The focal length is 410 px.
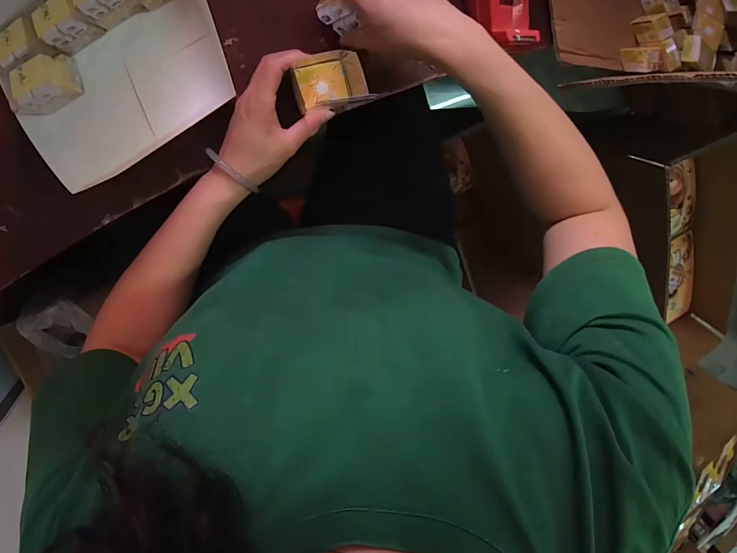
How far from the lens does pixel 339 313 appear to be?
0.264 meters

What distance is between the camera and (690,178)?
0.561m

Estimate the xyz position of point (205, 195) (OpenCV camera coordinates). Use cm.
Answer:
(-15.1, -7.5, 35.4)

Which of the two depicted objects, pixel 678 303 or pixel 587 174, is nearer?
pixel 587 174

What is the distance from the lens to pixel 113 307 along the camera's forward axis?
1.098ft

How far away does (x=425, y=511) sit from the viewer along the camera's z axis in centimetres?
17.0

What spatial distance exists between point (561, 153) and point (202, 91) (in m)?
0.341

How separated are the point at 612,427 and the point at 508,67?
0.878 ft

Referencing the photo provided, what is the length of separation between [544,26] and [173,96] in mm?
451

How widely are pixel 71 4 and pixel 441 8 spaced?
330 millimetres

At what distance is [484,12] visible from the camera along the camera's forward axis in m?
0.359

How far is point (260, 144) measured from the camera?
13.29 inches

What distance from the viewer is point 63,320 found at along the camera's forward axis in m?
0.554

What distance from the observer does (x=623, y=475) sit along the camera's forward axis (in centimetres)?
16.3

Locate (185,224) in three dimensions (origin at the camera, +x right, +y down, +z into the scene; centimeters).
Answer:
(-17.1, -4.8, 35.2)

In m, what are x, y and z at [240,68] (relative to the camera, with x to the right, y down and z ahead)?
(-0.130, -0.214, 0.367)

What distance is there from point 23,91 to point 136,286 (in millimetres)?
224

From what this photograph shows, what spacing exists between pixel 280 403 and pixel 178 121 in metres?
0.303

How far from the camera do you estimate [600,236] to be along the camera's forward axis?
0.314m
